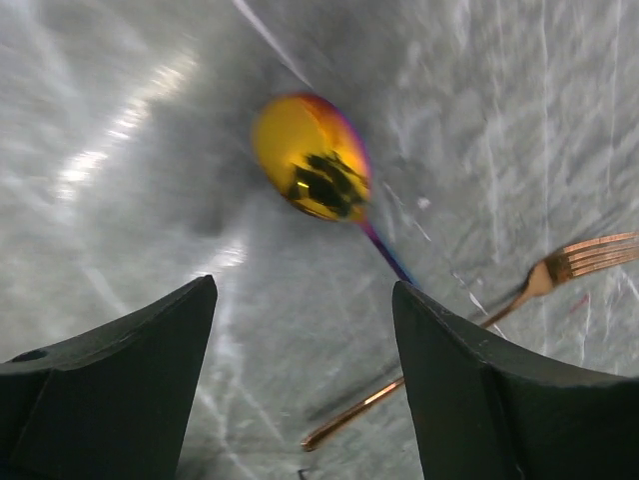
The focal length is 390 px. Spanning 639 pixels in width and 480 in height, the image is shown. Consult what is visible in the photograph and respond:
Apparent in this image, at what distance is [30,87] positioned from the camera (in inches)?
5.37

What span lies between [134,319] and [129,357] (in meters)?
0.02

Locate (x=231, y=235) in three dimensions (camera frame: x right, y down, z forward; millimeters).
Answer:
(-39, -3, 174)

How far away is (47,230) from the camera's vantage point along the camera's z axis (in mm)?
158

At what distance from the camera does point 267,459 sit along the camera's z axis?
0.788ft

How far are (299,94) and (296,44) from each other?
0.058 ft

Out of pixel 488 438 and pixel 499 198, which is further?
pixel 499 198

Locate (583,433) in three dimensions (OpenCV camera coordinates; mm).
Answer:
(33, 23, 48)

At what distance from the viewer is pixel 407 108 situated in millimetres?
165

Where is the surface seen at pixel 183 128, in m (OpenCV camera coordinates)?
(-0.053, -0.044, 0.152)

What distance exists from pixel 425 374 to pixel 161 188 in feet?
0.40

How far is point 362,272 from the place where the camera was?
0.640 feet

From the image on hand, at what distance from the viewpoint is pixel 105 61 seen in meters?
0.14

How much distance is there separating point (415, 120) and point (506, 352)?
11.4 cm

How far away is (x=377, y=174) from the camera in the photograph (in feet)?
0.57

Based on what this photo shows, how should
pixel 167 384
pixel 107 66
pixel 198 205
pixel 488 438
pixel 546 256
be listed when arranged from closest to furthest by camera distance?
pixel 488 438
pixel 167 384
pixel 107 66
pixel 198 205
pixel 546 256

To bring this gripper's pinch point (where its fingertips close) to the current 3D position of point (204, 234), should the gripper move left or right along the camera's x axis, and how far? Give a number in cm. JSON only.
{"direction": "left", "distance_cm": 4.4}

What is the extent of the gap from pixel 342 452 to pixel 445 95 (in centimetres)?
21.9

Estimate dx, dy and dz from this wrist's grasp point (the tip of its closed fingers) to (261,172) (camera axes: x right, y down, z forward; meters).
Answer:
(-0.018, -0.047, 0.015)

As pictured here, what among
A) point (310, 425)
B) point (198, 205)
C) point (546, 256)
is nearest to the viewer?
point (198, 205)

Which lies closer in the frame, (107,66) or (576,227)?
(107,66)

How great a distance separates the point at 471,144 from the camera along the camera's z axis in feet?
0.58

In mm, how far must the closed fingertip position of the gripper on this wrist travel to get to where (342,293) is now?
53

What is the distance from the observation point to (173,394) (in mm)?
110

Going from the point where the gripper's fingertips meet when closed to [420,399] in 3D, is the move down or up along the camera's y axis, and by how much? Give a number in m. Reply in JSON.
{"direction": "down", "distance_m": 0.027}

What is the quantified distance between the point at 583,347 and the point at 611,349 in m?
0.02
